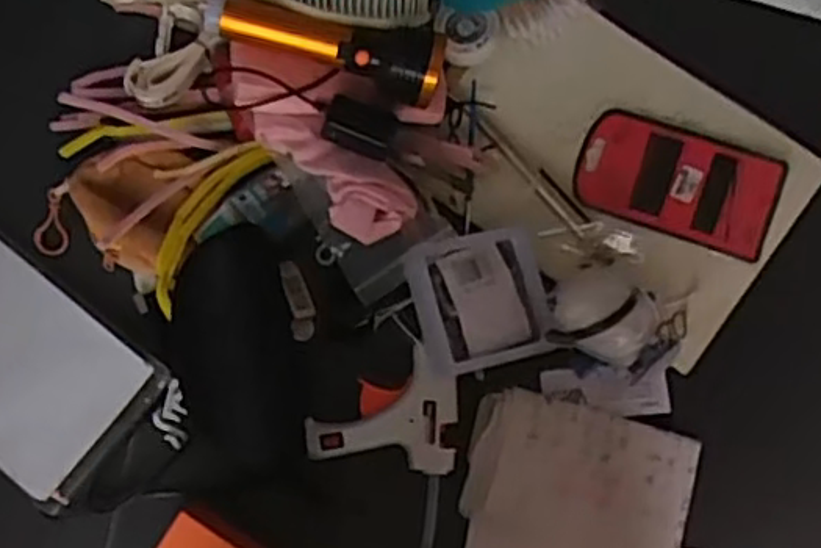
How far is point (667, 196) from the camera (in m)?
0.665
